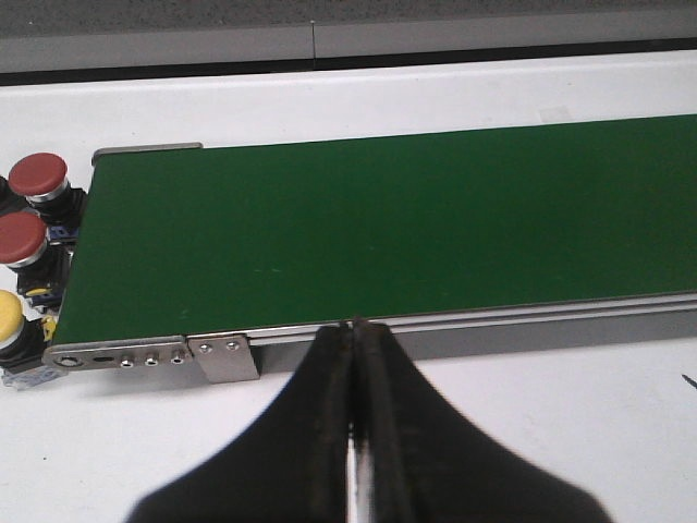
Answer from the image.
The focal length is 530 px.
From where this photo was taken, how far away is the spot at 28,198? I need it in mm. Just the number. 370
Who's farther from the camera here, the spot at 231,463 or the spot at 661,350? spot at 661,350
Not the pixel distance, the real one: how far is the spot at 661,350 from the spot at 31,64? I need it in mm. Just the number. 600
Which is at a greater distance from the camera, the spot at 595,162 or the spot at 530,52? spot at 530,52
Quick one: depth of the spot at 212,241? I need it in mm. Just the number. 345
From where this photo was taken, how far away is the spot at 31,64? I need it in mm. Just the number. 522
